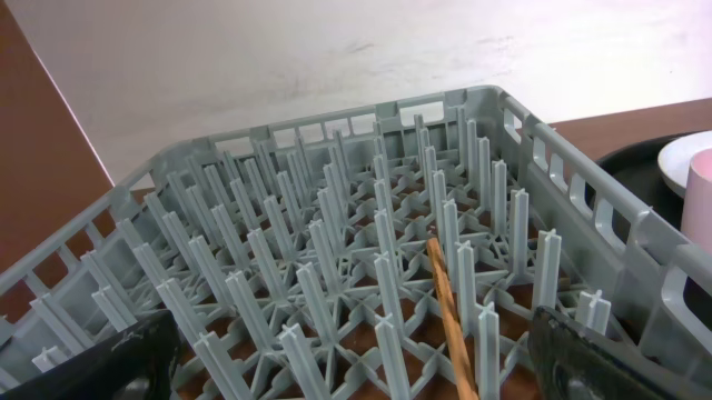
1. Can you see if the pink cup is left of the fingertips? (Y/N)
N
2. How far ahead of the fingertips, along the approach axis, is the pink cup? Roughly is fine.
Still 163 mm.
